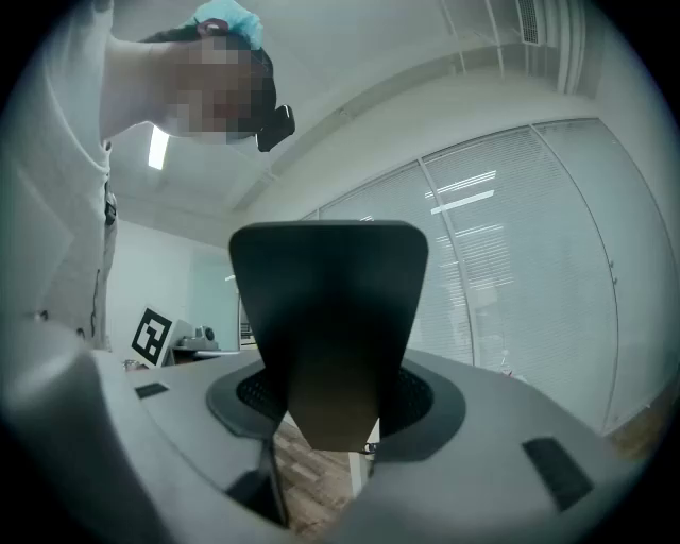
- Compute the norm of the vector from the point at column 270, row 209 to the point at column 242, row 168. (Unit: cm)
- ~83.0 centimeters
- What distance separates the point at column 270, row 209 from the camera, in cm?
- It's 229.9 centimeters away.
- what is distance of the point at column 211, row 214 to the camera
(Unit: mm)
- Maybe 2425 millimeters.
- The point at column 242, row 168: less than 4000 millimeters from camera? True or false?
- True.
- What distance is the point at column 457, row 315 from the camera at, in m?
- Its depth is about 0.818 meters.
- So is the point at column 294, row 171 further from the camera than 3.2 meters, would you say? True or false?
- False.
